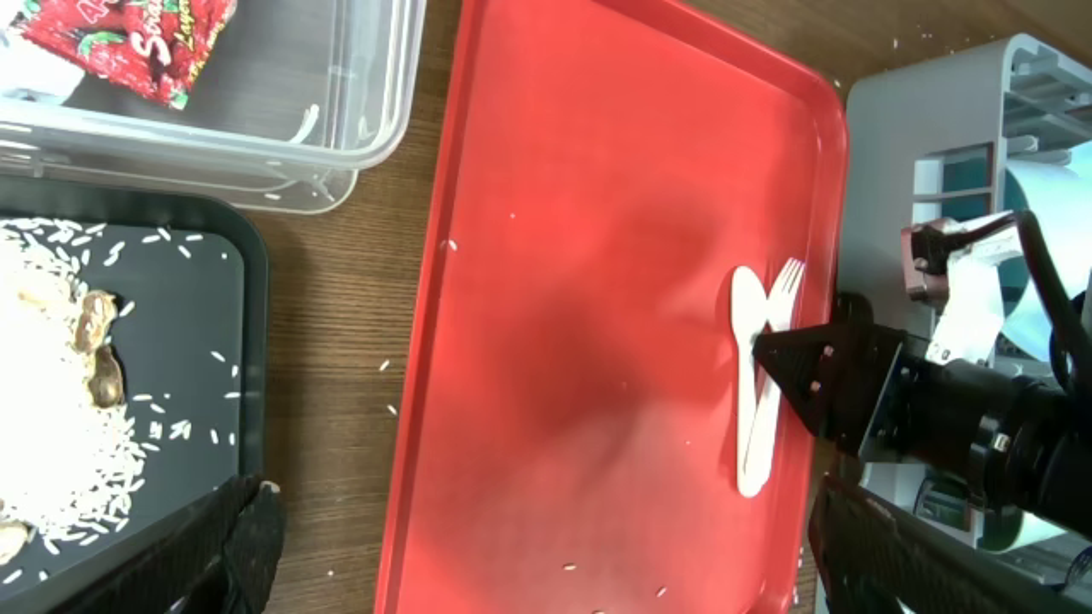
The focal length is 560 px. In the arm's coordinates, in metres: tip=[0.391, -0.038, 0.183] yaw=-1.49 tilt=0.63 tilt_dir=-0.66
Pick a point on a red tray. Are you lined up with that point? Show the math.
Red tray: at (642, 171)
Going straight down, the gripper lands at: (368, 374)
Offset right in the image: about 0.160 m
Offset up in the image: about 0.116 m
Image right, in the arm's axes = (cos(yaw), sin(yaw)) = (cos(-1.49), sin(-1.49)) = (0.081, -0.997)
Image up, in the arm's axes = (-sin(yaw), cos(yaw)) = (0.997, 0.081)
Move = offset right * image right + offset up * image up = 0.160 * (0.081, -0.997) + 0.116 * (0.997, 0.081) = (0.129, -0.150) m
Goal = tip + move = (0.391, -0.038) + (0.129, -0.150) = (0.520, -0.188) m
Distance to move = sqrt(0.129^2 + (-0.150)^2) = 0.198 m
Lined up (within 0.02 m)? 0.198 >= 0.02, so no
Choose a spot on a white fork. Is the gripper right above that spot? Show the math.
White fork: at (787, 287)
Going straight down, the gripper lands at: (368, 374)
Offset right in the image: about 0.284 m
Offset up in the image: about 0.048 m
Image right, in the arm's axes = (cos(yaw), sin(yaw)) = (cos(-1.49), sin(-1.49)) = (0.081, -0.997)
Image up, in the arm's axes = (-sin(yaw), cos(yaw)) = (0.997, 0.081)
Move = offset right * image right + offset up * image up = 0.284 * (0.081, -0.997) + 0.048 * (0.997, 0.081) = (0.071, -0.279) m
Goal = tip + move = (0.391, -0.038) + (0.071, -0.279) = (0.462, -0.317) m
Distance to move = sqrt(0.071^2 + (-0.279)^2) = 0.288 m
Lined up (within 0.02 m)? 0.288 >= 0.02, so no
